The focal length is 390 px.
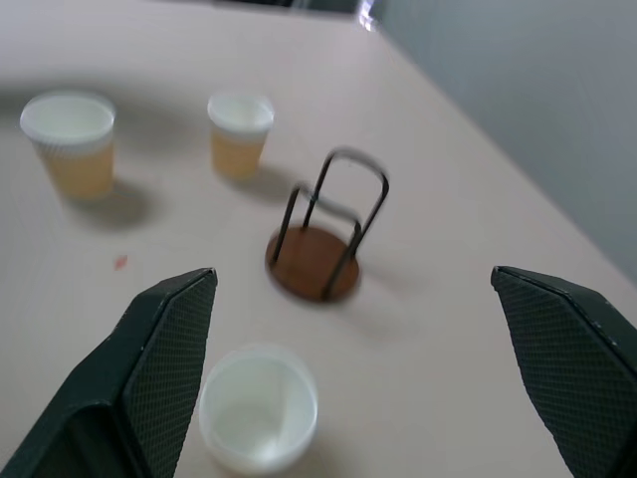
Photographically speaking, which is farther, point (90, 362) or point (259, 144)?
point (259, 144)

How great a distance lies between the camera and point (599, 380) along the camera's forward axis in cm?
6.7

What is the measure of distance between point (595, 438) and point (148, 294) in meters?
0.09

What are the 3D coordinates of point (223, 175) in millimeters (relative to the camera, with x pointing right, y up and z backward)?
(-109, 79, -478)

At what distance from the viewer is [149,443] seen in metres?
0.06

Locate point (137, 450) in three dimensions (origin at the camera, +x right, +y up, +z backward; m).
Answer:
(-0.028, -0.033, -0.062)

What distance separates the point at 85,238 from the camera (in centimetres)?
37.4

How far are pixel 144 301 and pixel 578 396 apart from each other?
0.08 metres

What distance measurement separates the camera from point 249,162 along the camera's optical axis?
46.6 centimetres

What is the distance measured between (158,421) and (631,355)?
3.12 inches

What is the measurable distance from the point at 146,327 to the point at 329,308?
33.9 cm

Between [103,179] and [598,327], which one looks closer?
[598,327]

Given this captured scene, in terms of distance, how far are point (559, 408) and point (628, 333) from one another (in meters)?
0.02

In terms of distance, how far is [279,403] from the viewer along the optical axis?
0.29 meters

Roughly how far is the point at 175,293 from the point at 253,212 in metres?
0.38

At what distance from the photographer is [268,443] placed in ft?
0.93

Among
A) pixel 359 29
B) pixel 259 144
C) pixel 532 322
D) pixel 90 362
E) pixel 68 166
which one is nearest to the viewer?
pixel 90 362

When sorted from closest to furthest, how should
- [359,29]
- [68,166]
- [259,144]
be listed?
[68,166] → [259,144] → [359,29]

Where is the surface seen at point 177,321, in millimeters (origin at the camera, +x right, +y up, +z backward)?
(-26, -16, -76)

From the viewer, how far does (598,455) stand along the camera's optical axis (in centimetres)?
6.7

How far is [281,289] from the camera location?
0.40 m

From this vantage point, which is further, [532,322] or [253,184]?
[253,184]

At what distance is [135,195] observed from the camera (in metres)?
0.42
